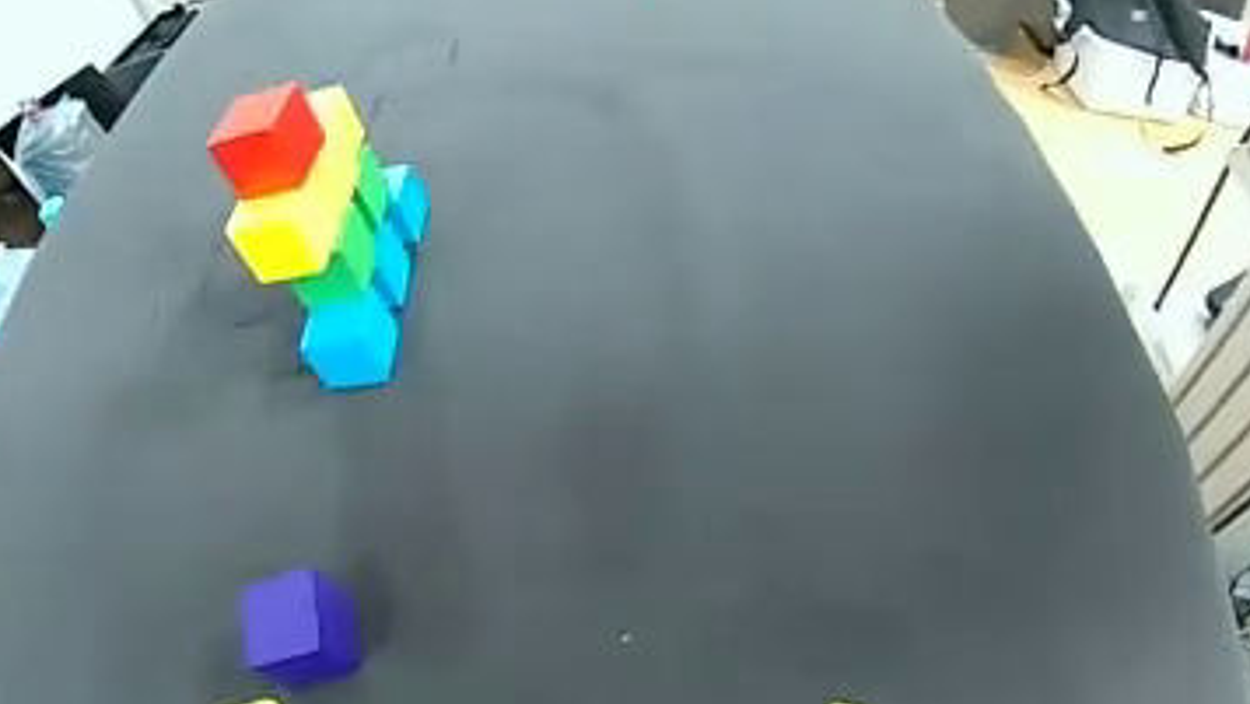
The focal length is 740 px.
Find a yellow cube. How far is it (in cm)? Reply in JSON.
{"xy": [285, 236], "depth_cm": 25.2}
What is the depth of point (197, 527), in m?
0.296
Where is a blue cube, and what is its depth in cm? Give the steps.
Location: (348, 344)
Edges: (302, 339), (397, 339)
Size in the image = 397 - 302 = 95 px
Real size ~ 4.0 cm
Depth = focal length * real size / size in the image = 740 * 4.0 / 95 = 31.2 cm
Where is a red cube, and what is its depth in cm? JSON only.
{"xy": [271, 134], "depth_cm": 23.0}
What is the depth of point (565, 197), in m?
0.350
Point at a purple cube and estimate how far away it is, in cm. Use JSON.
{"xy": [299, 621], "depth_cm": 23.0}
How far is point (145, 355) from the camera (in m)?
0.363
